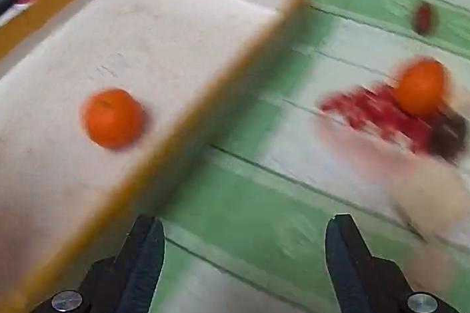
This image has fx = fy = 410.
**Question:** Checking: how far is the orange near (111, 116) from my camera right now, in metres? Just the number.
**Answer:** 0.217

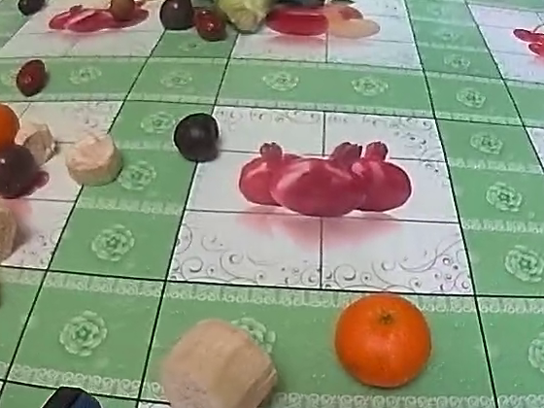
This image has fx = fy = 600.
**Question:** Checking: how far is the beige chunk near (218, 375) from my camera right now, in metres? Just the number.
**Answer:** 0.182

